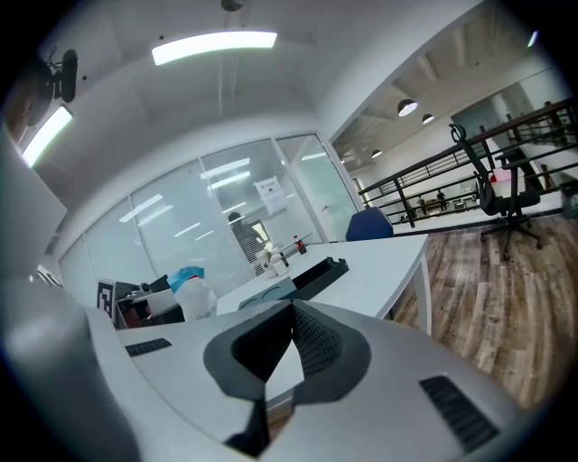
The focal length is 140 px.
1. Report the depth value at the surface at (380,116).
about 2.80 m
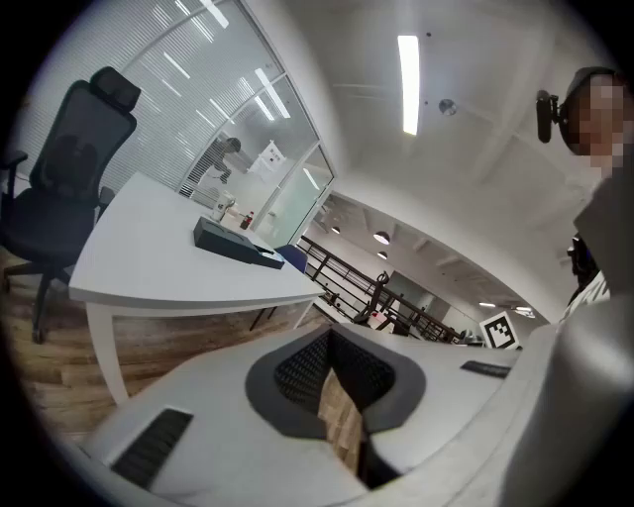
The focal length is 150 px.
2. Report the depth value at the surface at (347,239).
about 5.49 m
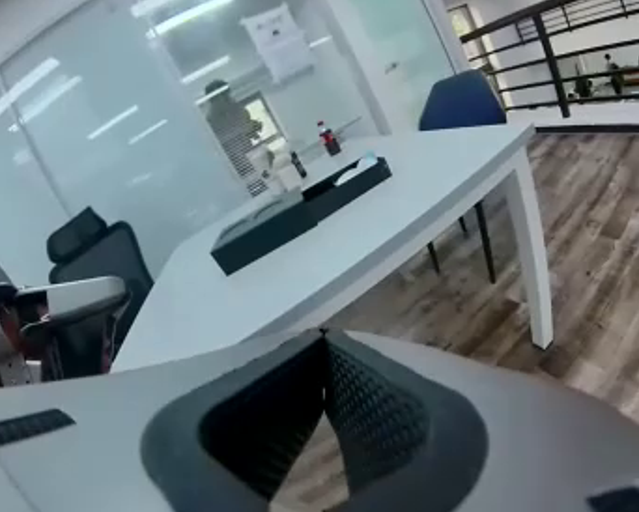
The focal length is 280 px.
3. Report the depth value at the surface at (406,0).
about 1.62 m
